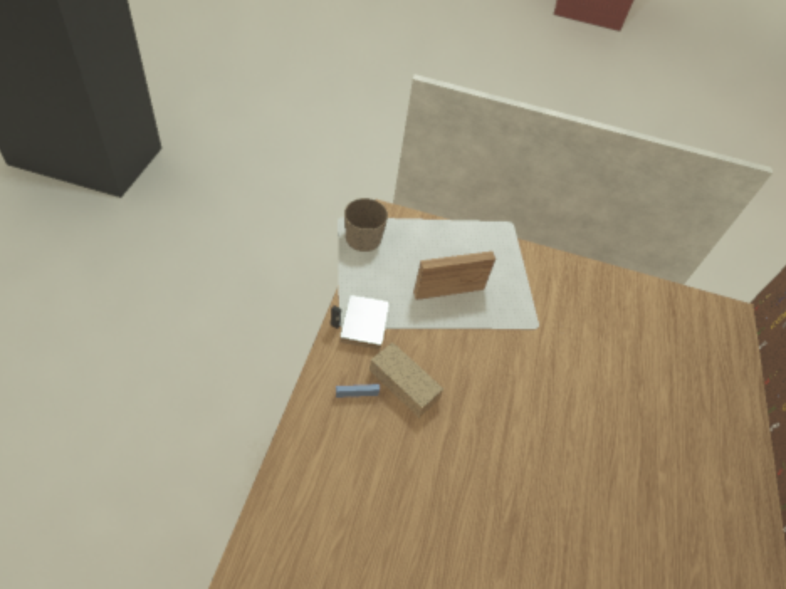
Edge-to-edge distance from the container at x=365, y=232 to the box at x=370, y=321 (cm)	12.4
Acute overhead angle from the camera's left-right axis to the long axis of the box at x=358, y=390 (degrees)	6
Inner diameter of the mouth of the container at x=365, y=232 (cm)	8.3
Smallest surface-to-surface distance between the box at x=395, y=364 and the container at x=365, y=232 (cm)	23.3
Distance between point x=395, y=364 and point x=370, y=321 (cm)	10.7
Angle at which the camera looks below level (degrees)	53
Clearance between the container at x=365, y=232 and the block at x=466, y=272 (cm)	12.1
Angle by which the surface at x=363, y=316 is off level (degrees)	0
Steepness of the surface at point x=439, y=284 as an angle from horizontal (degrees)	90
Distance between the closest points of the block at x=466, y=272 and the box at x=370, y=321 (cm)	6.0
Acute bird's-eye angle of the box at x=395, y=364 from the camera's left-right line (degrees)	45
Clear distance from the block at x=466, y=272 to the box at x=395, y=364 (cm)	12.9
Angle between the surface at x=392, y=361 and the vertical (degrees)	90
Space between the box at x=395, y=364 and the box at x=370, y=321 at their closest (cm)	1.6
